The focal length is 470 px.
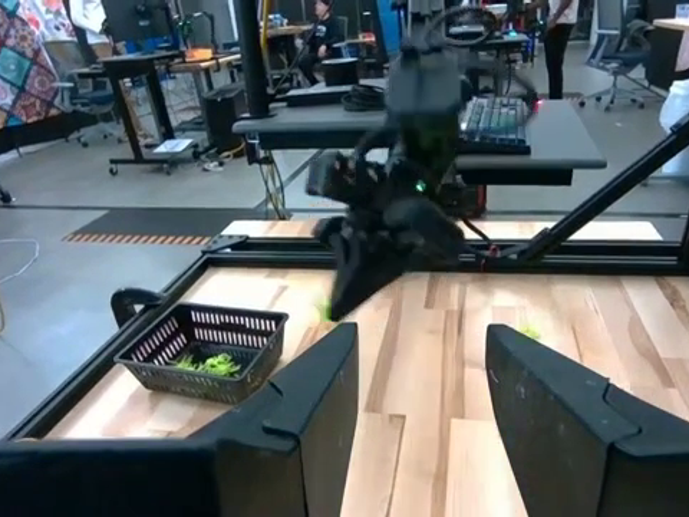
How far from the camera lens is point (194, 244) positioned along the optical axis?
294.0 centimetres

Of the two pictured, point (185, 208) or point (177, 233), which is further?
point (185, 208)

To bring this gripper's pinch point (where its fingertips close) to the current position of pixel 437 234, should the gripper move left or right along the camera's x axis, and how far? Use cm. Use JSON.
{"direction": "right", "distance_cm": 4.9}

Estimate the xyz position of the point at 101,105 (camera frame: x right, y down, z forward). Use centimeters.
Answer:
(-273.8, -173.0, 547.8)

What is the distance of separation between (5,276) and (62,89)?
364.0 cm

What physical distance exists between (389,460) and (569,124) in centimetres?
98.2

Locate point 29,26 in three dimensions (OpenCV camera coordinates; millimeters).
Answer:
(-3404, -2517, 5318)

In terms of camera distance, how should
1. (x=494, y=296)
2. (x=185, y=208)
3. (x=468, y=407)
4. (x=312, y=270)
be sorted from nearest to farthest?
1. (x=468, y=407)
2. (x=494, y=296)
3. (x=312, y=270)
4. (x=185, y=208)

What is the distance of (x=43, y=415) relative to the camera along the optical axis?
0.494 meters

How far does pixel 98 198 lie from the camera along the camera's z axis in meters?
3.889

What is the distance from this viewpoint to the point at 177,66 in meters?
4.135

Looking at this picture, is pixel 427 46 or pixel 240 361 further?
pixel 240 361

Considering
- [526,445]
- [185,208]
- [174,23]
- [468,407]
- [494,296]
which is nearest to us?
[526,445]

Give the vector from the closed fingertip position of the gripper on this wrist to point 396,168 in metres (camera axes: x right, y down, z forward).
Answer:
(0.027, -0.098, 0.294)

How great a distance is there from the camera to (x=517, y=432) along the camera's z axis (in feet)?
0.276

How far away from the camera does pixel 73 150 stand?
5.489 metres

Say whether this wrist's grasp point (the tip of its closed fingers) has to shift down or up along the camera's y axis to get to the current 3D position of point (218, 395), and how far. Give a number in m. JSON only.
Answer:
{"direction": "down", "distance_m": 0.121}

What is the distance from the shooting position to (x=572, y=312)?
0.559 metres

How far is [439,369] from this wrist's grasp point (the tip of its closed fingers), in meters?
0.413

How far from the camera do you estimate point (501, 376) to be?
0.091 meters

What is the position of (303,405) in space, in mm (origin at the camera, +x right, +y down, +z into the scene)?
(-6, 21, 67)

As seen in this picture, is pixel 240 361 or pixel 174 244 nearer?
pixel 240 361

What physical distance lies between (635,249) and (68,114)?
6506 mm

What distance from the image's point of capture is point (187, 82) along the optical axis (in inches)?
212.05

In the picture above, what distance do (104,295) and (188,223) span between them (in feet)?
2.827

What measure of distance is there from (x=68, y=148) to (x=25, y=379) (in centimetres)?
438.7

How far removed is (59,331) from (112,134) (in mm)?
4150
